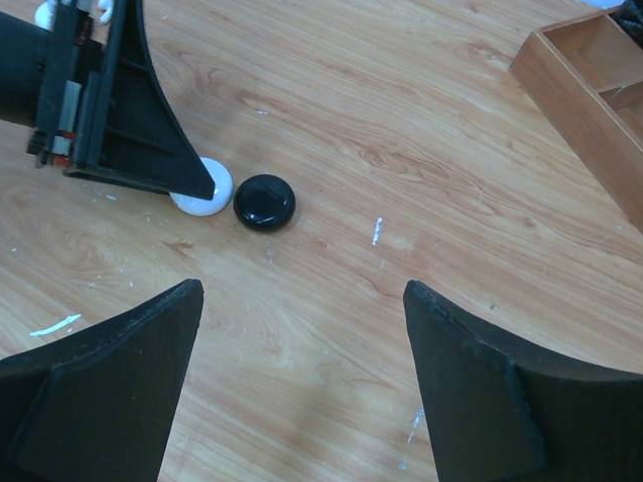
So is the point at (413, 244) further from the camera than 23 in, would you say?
No

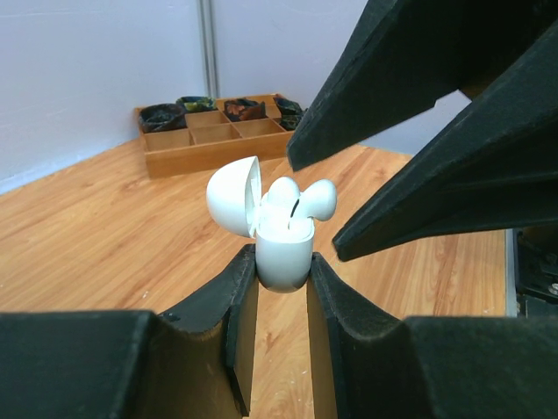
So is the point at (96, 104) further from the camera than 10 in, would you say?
Yes

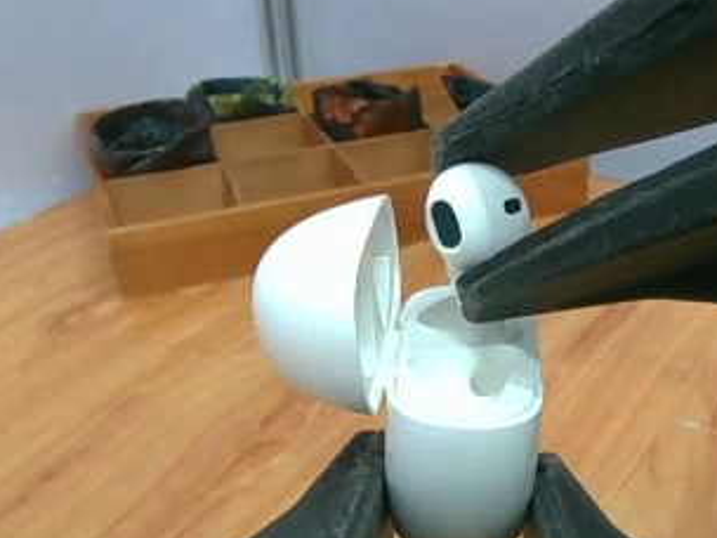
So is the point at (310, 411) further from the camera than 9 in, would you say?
Yes

